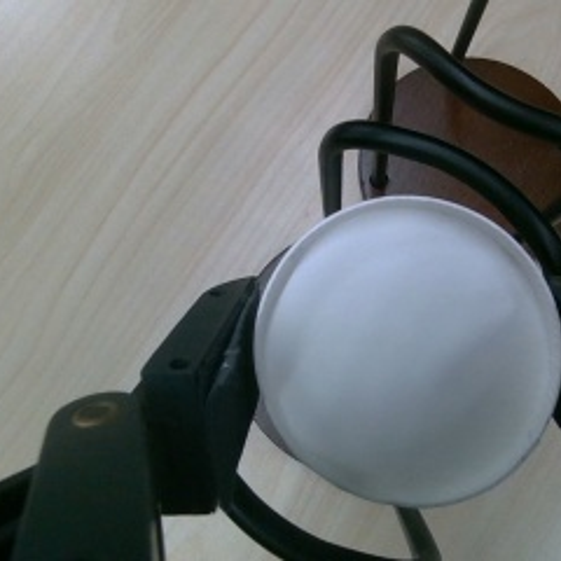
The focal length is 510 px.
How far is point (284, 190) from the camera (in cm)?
24.3
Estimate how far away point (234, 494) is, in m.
0.080
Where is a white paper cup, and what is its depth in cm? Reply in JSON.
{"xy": [410, 342], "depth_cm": 8.4}
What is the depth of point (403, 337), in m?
0.084
